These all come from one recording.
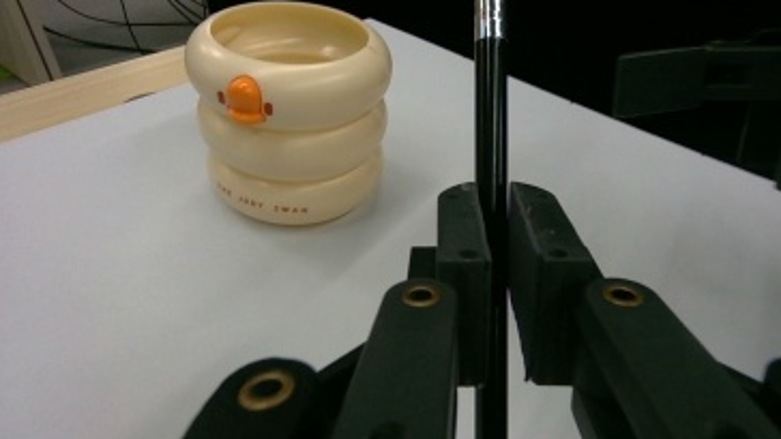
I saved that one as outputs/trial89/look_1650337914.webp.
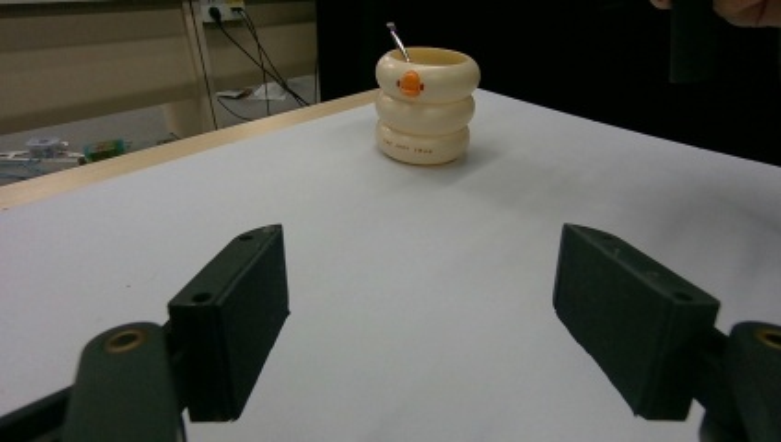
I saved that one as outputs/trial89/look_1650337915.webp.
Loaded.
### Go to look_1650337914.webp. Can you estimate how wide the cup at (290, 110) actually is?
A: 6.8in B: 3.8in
B: 3.8in

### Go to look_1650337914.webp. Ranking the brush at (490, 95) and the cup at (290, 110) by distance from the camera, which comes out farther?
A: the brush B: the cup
B: the cup

